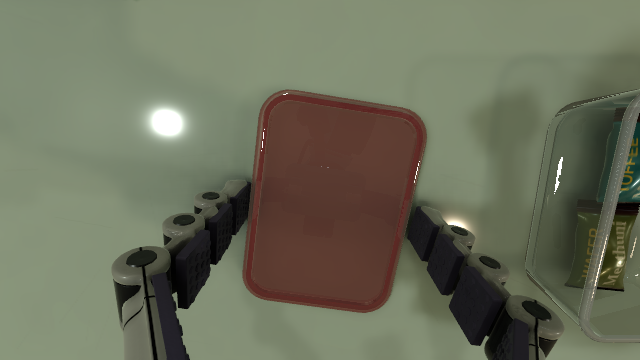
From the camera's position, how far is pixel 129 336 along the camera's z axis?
0.212ft

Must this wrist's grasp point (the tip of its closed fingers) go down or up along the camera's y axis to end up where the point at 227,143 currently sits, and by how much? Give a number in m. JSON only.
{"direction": "up", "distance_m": 0.042}

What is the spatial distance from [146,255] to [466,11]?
18.1cm

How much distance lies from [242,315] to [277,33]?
0.571 ft

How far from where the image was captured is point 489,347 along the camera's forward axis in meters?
0.09

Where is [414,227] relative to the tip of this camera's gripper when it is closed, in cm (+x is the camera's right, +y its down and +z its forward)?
(4.9, 0.7, 0.5)

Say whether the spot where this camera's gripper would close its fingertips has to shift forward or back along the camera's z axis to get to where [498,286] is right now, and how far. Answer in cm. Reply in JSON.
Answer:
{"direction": "back", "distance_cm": 5.4}

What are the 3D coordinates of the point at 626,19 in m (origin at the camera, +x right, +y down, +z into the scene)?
(0.163, -0.085, 0.138)

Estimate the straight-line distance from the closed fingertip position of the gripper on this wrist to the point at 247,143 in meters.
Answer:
0.07

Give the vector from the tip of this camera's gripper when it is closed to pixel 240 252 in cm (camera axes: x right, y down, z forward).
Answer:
(-5.7, 2.4, 1.5)

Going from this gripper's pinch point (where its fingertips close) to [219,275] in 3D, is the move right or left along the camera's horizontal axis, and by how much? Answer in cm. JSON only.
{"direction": "left", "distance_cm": 7.2}

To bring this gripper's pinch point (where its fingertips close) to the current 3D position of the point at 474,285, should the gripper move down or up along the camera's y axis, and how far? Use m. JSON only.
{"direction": "down", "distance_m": 0.018}

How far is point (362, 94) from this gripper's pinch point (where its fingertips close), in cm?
7.1

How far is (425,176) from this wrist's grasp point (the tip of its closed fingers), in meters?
0.06

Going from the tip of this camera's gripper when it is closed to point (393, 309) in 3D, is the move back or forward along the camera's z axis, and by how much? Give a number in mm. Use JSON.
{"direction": "forward", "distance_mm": 24}

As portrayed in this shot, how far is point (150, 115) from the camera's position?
5.76 inches

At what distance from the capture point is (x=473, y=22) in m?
0.14

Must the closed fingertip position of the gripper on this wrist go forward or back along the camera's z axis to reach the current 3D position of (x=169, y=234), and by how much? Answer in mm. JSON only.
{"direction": "back", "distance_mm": 53}

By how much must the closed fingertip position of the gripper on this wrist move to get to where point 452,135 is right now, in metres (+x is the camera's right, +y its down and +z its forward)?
(0.069, -0.047, 0.001)

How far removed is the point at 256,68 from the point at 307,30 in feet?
0.11
